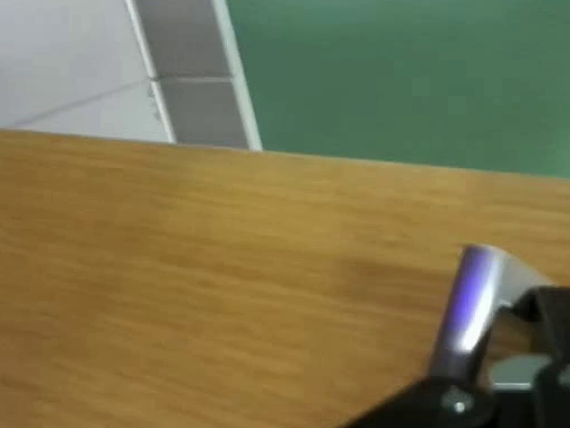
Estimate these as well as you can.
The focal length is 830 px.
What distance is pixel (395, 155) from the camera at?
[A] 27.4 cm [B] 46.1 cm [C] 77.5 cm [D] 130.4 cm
[C] 77.5 cm
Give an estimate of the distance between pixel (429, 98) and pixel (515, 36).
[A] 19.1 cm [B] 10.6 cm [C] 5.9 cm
[B] 10.6 cm
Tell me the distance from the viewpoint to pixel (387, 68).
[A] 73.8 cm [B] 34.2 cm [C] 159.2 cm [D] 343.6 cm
[A] 73.8 cm
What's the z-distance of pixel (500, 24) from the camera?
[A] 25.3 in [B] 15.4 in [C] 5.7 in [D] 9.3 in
[A] 25.3 in
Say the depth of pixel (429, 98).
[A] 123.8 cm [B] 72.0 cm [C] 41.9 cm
[B] 72.0 cm
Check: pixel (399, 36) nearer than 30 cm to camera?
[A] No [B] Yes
[A] No
